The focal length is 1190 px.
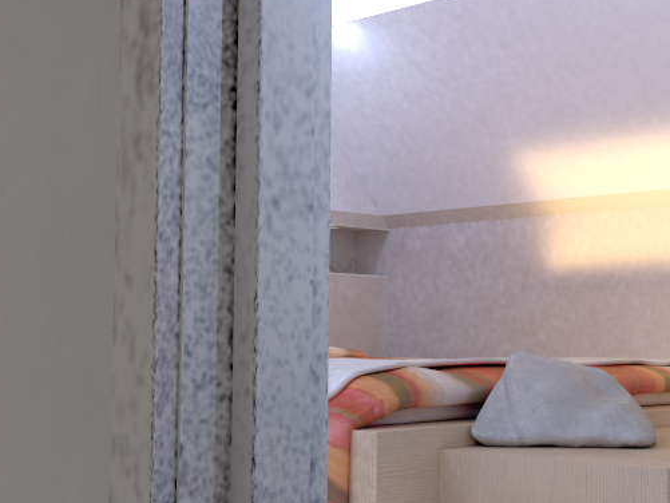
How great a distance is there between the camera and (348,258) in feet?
23.9

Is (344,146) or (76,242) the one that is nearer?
(76,242)

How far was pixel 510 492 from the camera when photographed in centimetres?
271

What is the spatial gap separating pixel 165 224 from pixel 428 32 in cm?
491

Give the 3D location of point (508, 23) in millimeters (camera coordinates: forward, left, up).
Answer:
(5529, -816, 1072)

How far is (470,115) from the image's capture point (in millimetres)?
6088

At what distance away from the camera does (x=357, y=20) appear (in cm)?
610

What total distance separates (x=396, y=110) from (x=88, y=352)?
5000mm

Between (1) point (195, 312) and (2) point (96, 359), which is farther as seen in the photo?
(2) point (96, 359)

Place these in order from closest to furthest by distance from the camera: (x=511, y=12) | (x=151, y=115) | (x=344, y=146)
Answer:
(x=151, y=115) → (x=511, y=12) → (x=344, y=146)

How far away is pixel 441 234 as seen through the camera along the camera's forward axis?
6.81 metres

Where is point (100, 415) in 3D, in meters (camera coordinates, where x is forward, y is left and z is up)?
(1.48, 0.28, -0.20)

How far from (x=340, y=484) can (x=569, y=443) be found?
579mm

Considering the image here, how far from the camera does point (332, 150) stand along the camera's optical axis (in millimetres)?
6839

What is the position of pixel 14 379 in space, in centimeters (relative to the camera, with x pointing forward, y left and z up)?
(163, 43, -17)

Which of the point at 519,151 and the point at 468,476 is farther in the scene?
the point at 519,151

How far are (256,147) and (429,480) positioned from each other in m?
1.85

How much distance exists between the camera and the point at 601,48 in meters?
5.31

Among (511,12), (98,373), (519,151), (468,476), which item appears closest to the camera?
(98,373)

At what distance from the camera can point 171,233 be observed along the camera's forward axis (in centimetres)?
112

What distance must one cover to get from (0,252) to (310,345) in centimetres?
67

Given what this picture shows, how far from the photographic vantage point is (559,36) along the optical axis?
5.41m

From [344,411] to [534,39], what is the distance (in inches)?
123
